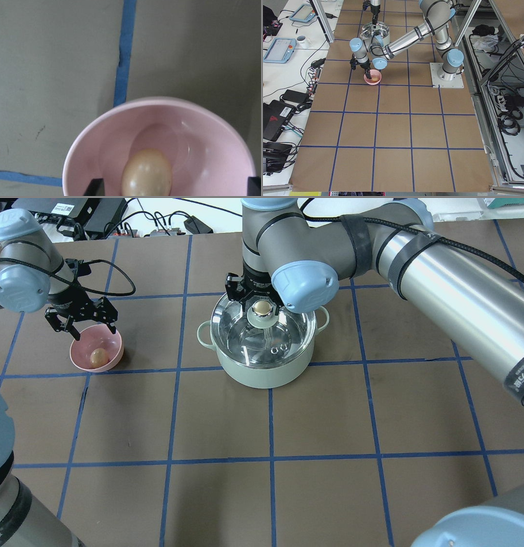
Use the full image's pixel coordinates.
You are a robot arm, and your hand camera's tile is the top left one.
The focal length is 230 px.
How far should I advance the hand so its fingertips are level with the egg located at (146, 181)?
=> 32 millimeters
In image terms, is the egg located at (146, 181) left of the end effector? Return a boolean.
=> true
